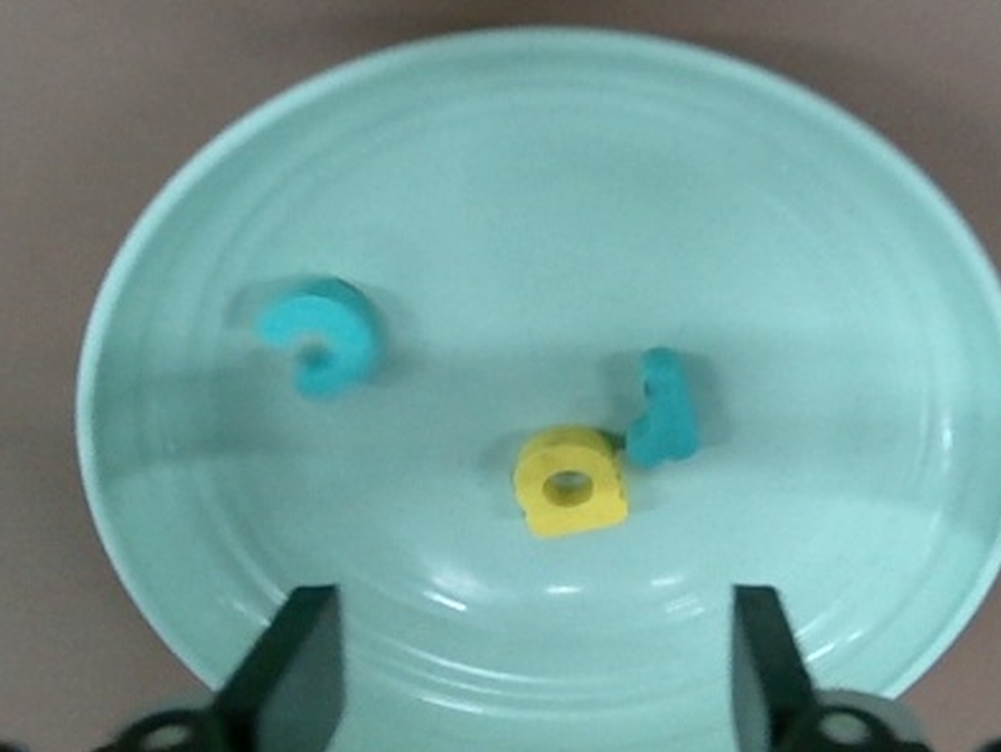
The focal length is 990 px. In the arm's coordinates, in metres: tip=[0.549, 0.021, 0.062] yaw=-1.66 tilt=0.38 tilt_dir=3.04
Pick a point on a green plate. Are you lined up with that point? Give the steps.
Green plate: at (539, 72)
Spot straight below the gripper: (550, 402)
Error right in the picture ≈ 0.001 m
Error up in the picture ≈ 0.078 m
Picture right, in the arm's axes = (cos(yaw), sin(yaw)) = (cos(-1.66), sin(-1.66)) = (-0.089, -0.996)
Picture up, in the arm's axes = (-sin(yaw), cos(yaw)) = (0.996, -0.089)
Move = error right × picture right + error up × picture up = 0.001 × (-0.089, -0.996) + 0.078 × (0.996, -0.089) = (0.078, -0.008) m
New position = tip + move = (0.549, 0.021) + (0.078, -0.008) = (0.627, 0.013) m
Distance to move = √(0.078² + (-0.008)²) = 0.078 m
Lined up (within 0.02 m)? 0.078 ≥ 0.02, so no
